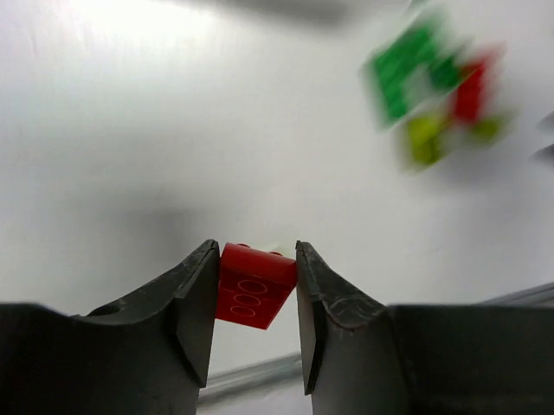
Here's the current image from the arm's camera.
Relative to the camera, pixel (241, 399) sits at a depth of 380 millimetres.
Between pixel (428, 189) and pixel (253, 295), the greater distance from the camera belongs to pixel (428, 189).
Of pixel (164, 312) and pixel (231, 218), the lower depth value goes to pixel (164, 312).
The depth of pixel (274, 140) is 290 millimetres.
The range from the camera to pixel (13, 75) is 209 millimetres.
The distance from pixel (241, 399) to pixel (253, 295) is 287 millimetres.
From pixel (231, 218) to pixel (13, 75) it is 179 millimetres.
